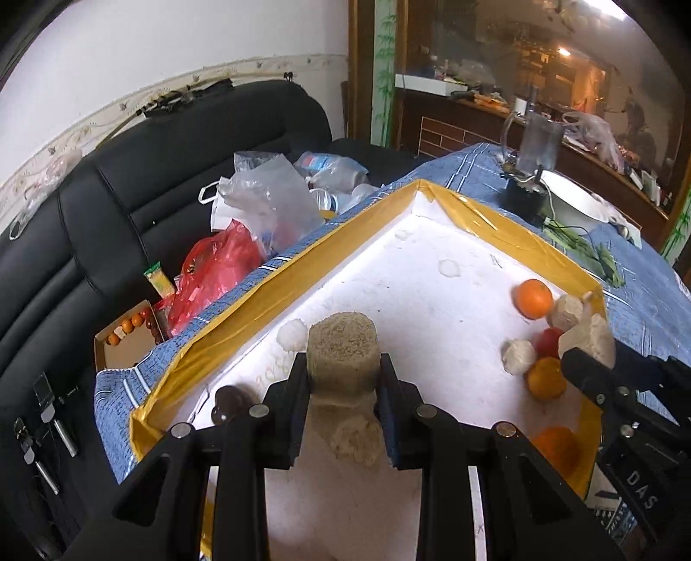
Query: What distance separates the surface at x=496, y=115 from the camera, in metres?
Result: 0.633 metres
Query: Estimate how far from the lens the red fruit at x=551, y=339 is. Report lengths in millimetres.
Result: 150 millimetres
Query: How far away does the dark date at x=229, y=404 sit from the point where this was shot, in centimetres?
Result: 12.3 centimetres
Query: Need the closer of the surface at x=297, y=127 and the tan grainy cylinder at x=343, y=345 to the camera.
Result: the tan grainy cylinder at x=343, y=345
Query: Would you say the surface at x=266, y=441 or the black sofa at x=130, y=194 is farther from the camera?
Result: the black sofa at x=130, y=194
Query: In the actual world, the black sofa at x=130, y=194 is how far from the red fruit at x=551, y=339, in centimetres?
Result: 87.9 centimetres
